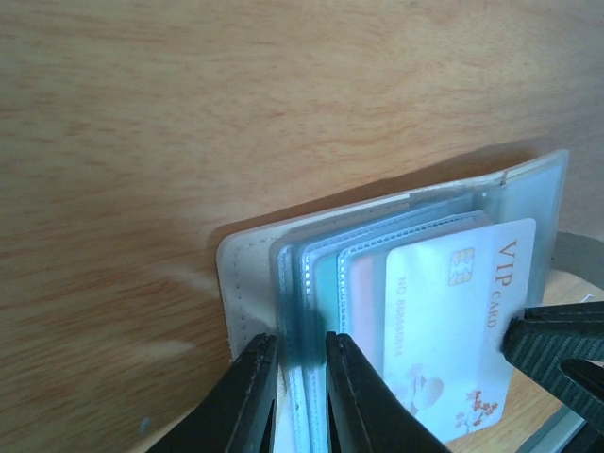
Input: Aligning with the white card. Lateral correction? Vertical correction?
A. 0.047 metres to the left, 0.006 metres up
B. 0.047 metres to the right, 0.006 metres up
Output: B
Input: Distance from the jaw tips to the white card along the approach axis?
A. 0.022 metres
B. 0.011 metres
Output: A
